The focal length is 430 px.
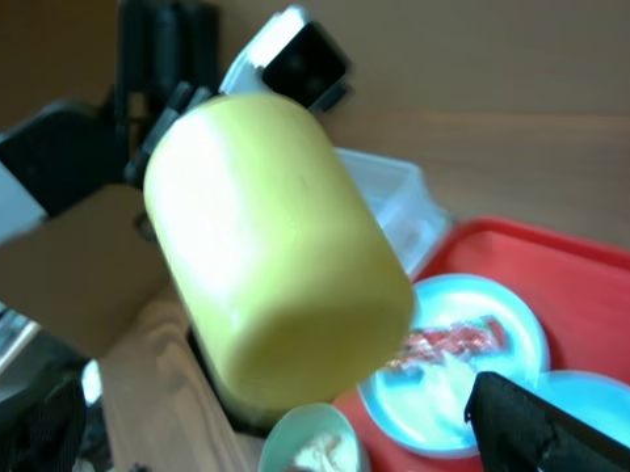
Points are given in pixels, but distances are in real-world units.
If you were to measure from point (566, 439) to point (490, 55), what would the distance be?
1.938ft

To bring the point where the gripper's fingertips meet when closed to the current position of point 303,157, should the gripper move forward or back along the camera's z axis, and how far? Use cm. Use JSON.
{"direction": "forward", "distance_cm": 3.4}

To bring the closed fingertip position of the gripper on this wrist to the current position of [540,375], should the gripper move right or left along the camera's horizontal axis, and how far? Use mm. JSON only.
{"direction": "right", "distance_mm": 193}

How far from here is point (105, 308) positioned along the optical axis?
35.33 inches

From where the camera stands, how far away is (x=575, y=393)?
13.17 inches

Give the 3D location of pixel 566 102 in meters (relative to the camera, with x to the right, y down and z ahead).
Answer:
(0.308, -0.164, 0.548)

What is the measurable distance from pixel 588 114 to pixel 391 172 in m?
0.242

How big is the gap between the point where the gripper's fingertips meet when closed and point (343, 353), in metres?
0.025

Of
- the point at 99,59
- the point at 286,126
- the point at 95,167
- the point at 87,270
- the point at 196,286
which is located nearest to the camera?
the point at 196,286

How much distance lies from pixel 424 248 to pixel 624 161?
222 mm

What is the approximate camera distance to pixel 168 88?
0.272 meters

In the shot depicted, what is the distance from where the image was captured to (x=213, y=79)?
0.280 meters

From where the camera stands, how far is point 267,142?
0.129 meters

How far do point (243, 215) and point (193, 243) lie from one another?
0.018 m

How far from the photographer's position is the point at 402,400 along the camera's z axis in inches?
17.47

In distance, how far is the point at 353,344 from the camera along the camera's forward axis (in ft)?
0.372

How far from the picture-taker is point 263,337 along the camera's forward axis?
0.102 metres

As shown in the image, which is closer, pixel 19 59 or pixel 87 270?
pixel 19 59

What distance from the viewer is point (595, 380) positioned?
0.322 metres

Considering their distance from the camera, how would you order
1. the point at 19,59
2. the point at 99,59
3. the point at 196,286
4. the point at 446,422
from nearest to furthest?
1. the point at 196,286
2. the point at 446,422
3. the point at 19,59
4. the point at 99,59

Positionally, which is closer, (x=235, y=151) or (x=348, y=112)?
(x=235, y=151)

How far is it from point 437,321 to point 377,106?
506mm

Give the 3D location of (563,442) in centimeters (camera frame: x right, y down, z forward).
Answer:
(3.8, 3.2, 6.9)

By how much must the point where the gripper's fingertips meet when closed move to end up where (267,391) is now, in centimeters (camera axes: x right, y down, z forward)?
(-0.4, 0.6, 1.7)

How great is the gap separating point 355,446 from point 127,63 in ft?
1.291

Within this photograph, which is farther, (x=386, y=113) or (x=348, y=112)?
(x=348, y=112)

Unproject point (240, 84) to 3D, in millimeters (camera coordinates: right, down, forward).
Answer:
(-42, -86, 237)
